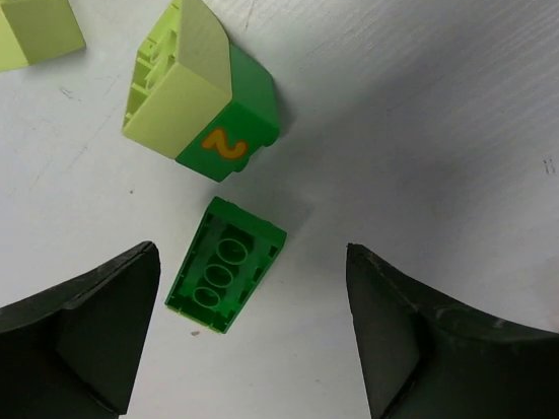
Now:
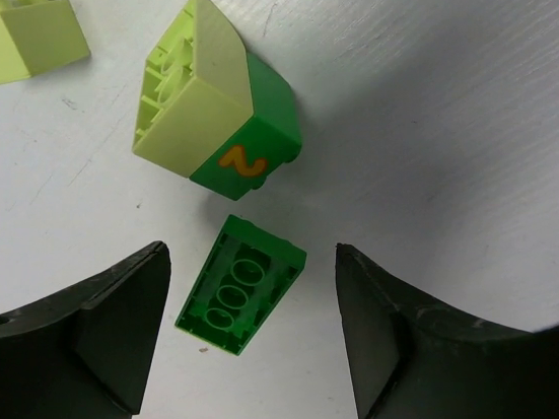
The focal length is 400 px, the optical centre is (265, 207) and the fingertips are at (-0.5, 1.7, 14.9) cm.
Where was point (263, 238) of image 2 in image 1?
[246, 219]
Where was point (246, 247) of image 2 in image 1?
[231, 227]
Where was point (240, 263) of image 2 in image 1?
[225, 242]
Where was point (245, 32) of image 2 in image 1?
[229, 25]
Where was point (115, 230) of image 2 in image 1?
[109, 214]
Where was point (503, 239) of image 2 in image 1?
[479, 226]
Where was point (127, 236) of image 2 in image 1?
[121, 221]
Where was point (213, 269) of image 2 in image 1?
[200, 249]
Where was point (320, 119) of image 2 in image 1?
[299, 106]
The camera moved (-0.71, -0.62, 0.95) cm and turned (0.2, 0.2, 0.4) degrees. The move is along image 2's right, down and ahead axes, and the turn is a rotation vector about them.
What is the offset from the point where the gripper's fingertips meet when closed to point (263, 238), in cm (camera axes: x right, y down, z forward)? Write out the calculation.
Match in image 1: (246, 219)
Lens distortion: small
Corrected for the turn = (246, 219) rotated by (-0.2, -0.2, -0.4) degrees = (245, 221)
Disparity in x = 245 - 263 = -18 px
Pixels from centre = 245 - 265 = -20 px
Depth = (focal length * move right - pixels from centre * move ahead) / disparity = (400 * (-0.71) - (-20) * 0.95) / (-18) = (-284 - (-19)) / (-18) = -265 / (-18) = 14.7 cm
Right of the camera = (x - centre x) * depth / focal length = (263 - 265) * 14.7 / 400 = -0.1 cm
Down from the camera = (y - centre y) * depth / focal length = (238 - 207) * 14.7 / 400 = 1.1 cm
Offset = (right, down, depth) - fingertips = (-0.1, 1.1, 14.7) - (-0.5, 1.7, 14.9) = (0.4, -0.6, -0.2) cm
Between the fingers? yes
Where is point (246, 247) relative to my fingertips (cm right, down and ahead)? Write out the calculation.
Match in image 1: (231, 227)
Lens distortion: small
Corrected for the turn = (231, 227) rotated by (-0.2, -0.2, -0.4) degrees = (230, 229)
Disparity in y = 229 - 247 = -18 px
Pixels from centre = 229 - 207 = 22 px
Depth = (focal length * move down - pixels from centre * move ahead) / disparity = (400 * (-0.62) - 22 * 0.95) / (-18) = (-248 - 20.9) / (-18) = -268.9 / (-18) = 14.9 cm
Right of the camera = (x - centre x) * depth / focal length = (246 - 265) * 14.9 / 400 = -0.7 cm
Down from the camera = (y - centre y) * depth / focal length = (247 - 207) * 14.9 / 400 = 1.5 cm
Offset = (right, down, depth) - fingertips = (-0.7, 1.5, 14.9) - (-0.5, 1.7, 14.9) = (-0.2, -0.2, 0.0) cm
Between the fingers? yes
